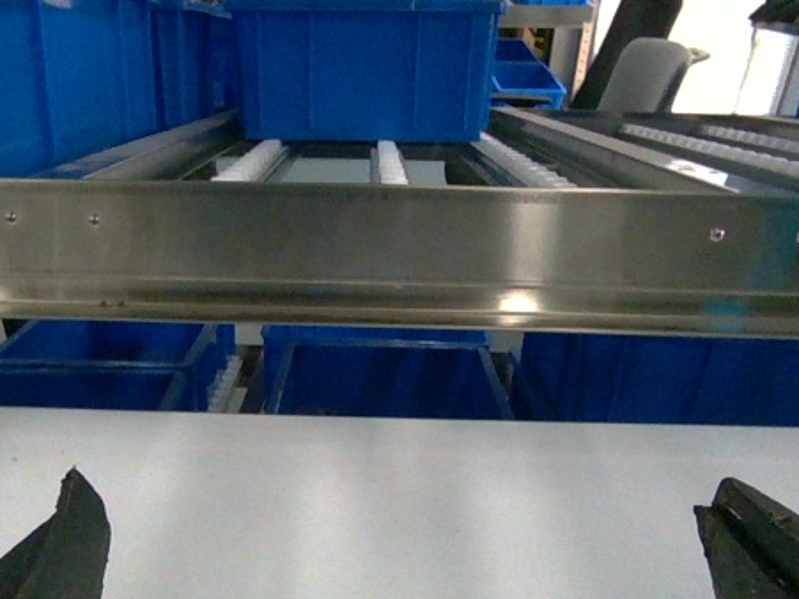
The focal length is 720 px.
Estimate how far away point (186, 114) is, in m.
0.920
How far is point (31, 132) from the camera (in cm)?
55.7
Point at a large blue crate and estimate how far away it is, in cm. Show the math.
Position in the image: (316, 55)
Endpoints: (241, 70), (489, 70)
Apparent size = 489 − 241 = 248 px
Actual size ≈ 30.8 cm
Distance = focal length × actual size / apparent size = 720 × 30.8 / 248 = 89.4 cm
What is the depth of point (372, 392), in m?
1.204
